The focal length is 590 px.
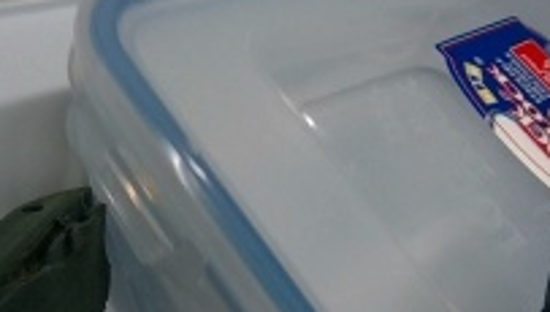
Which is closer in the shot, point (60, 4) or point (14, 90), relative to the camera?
point (14, 90)

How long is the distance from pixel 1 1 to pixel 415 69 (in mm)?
126

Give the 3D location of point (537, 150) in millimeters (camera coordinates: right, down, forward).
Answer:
(57, -1, 127)

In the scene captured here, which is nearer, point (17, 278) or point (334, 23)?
point (17, 278)

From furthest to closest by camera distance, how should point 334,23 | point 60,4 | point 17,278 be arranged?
1. point 60,4
2. point 334,23
3. point 17,278

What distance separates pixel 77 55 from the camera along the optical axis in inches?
3.92

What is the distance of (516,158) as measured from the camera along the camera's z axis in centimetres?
12.4

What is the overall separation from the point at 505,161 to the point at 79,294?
8.8 centimetres

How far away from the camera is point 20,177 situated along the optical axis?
152 millimetres

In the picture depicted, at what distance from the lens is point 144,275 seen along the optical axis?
0.085 m

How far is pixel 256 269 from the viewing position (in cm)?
8.3

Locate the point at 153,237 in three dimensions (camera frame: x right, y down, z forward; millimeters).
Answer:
(-19, 13, 92)

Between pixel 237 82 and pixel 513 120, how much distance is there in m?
0.063

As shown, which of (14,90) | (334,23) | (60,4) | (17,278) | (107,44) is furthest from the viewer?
(60,4)

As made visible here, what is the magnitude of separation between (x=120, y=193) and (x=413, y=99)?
0.223 ft

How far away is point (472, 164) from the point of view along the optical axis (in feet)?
0.398

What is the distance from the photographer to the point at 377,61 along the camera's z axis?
128mm

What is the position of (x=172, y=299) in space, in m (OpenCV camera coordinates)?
(-0.017, 0.023, 0.093)

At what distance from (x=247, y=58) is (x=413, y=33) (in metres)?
0.046

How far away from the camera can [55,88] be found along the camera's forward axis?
17.3 centimetres

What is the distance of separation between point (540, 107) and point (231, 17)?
7.5 cm

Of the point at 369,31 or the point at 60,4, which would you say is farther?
the point at 60,4

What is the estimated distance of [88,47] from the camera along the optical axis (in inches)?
3.83
